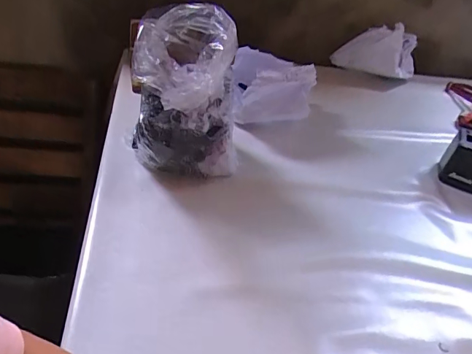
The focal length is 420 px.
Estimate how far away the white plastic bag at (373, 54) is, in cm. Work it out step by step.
Opposite edges: (329, 57), (414, 68)
Physical span ~ 23.2 cm
Span in pixels = sqrt((414 - 329)**2 + (68 - 57)**2) = 86 px
Distance = focal length * physical span / span in pixels = 420 * 23.2 / 86 = 113.3 cm
